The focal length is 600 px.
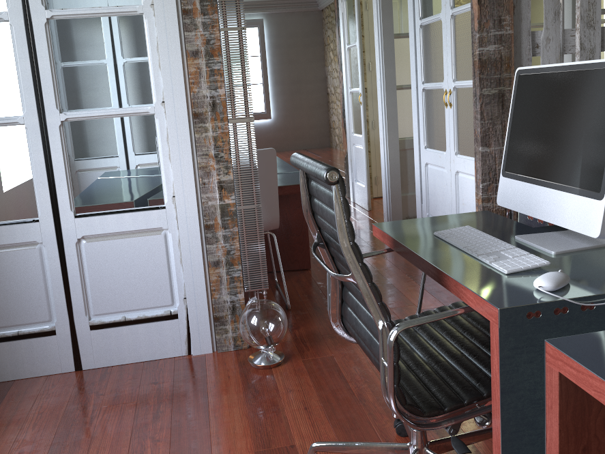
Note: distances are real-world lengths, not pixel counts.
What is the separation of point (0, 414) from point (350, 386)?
56.1 inches

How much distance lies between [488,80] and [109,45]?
1.72 m

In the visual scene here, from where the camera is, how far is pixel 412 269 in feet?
13.0

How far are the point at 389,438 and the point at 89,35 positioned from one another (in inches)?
79.4

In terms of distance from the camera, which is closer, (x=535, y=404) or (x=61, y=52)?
(x=535, y=404)

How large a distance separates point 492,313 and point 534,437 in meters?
0.29

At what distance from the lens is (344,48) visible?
6.04 m

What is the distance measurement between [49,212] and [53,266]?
0.81ft

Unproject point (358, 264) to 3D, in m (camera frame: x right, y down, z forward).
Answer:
(0.13, 0.09, 1.39)

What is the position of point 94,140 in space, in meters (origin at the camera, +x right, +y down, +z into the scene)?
(-0.92, -0.38, 2.65)

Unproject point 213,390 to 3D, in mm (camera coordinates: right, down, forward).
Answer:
(-372, 680, 2549)

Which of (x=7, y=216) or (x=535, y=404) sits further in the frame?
(x=7, y=216)

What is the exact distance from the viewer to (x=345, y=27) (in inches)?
233

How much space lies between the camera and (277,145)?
12.5 m

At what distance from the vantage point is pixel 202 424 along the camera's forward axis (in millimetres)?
2299

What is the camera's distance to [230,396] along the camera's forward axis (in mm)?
2488

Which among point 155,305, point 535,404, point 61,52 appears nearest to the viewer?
point 535,404

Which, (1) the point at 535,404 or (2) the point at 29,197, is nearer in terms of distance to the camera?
(1) the point at 535,404

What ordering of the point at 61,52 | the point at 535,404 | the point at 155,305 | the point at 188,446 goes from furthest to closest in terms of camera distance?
1. the point at 155,305
2. the point at 61,52
3. the point at 188,446
4. the point at 535,404

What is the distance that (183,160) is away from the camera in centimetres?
271

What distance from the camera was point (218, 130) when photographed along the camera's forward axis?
8.85ft

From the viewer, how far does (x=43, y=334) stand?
2.76m

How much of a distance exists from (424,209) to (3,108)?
2.88 metres
